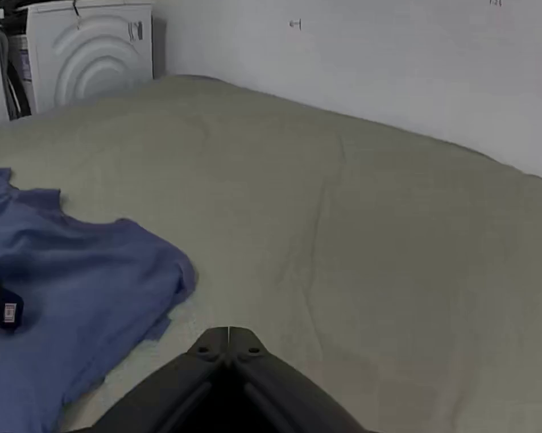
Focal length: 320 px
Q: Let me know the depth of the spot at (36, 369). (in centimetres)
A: About 22.0 centimetres.
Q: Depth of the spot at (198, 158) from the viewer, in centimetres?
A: About 58.0 centimetres.
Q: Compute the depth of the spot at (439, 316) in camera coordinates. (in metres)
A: About 0.323 metres.
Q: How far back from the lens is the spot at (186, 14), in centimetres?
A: About 115.5 centimetres.
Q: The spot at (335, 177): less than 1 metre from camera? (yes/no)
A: Yes.
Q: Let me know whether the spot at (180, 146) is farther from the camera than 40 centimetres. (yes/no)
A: Yes.
